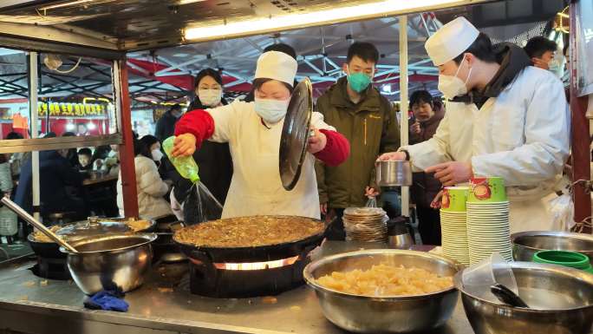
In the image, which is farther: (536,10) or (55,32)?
(536,10)

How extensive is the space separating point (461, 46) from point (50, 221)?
13.0ft

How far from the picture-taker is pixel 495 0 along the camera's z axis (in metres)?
1.88

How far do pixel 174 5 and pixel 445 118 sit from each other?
153cm

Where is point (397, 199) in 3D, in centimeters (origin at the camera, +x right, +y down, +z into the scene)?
(84, 27, 373)

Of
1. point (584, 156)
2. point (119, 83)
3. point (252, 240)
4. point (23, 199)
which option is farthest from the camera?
point (23, 199)

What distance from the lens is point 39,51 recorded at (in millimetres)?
2293

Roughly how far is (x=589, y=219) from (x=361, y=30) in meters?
4.11

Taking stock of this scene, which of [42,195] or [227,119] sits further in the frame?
[42,195]

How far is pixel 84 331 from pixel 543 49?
3448 mm

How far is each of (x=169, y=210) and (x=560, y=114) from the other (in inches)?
156

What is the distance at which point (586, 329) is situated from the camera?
0.98m

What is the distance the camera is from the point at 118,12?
2.07m

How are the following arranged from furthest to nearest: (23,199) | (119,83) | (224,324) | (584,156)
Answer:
(23,199), (119,83), (584,156), (224,324)

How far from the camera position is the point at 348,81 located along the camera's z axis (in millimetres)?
3387

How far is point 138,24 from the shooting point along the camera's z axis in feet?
7.56

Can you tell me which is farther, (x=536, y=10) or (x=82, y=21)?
(x=536, y=10)

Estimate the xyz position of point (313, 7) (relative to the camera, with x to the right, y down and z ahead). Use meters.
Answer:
(0.08, -0.72, 2.03)

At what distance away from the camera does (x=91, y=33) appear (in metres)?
2.45

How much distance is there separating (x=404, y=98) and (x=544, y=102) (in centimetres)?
191

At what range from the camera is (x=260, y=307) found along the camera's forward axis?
1519 mm

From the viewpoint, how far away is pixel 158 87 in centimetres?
795

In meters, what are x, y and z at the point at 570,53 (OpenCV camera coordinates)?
(1.31, -0.54, 2.13)
